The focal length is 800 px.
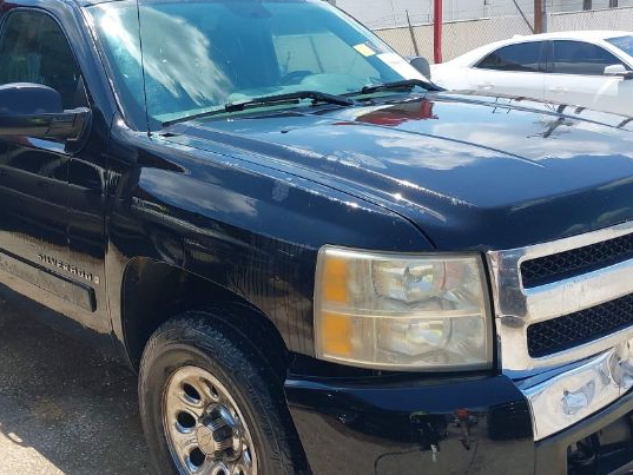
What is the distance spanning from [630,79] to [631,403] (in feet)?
24.2

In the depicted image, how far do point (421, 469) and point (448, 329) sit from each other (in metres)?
0.35

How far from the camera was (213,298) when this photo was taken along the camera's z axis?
2637mm

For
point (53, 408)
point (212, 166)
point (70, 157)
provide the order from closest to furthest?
point (212, 166) < point (70, 157) < point (53, 408)

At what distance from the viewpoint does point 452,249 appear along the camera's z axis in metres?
2.01

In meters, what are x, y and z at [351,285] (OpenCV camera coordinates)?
(0.09, 0.12, 2.05)

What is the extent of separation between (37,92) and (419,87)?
1.68 metres

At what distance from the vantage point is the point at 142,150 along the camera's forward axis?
267 centimetres

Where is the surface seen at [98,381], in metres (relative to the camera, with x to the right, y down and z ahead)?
(-1.11, 0.73, 4.01)

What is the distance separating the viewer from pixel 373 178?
7.27 ft

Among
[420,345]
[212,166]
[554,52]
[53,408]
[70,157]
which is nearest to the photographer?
[420,345]

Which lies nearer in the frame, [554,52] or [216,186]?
[216,186]

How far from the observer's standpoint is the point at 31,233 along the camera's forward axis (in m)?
3.22

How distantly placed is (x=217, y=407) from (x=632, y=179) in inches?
55.4

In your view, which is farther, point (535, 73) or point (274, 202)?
point (535, 73)

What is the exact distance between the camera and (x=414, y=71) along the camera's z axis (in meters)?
3.85

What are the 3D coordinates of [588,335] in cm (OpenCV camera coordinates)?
(73, 26, 221)

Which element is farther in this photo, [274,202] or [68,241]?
[68,241]

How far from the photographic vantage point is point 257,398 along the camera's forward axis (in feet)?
7.41

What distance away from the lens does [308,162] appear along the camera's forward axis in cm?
236

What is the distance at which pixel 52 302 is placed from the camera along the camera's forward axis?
3284mm

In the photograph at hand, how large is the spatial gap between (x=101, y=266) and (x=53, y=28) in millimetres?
1107

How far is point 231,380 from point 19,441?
5.16 ft
